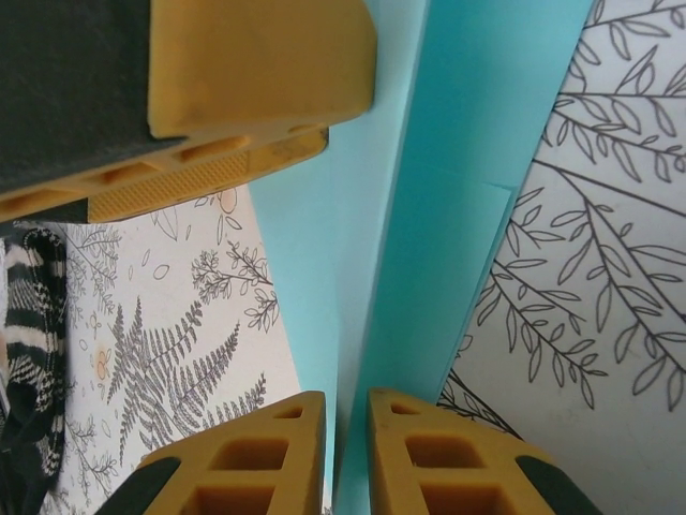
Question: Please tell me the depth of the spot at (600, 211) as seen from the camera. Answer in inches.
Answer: 2.7 in.

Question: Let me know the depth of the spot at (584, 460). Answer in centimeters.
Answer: 7.0 cm.

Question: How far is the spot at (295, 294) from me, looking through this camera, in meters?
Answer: 0.113 m.

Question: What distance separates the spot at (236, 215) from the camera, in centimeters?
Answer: 13.1 cm.

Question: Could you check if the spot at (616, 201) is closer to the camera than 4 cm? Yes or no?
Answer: No.

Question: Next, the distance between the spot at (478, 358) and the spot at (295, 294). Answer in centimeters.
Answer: 5.1 cm.

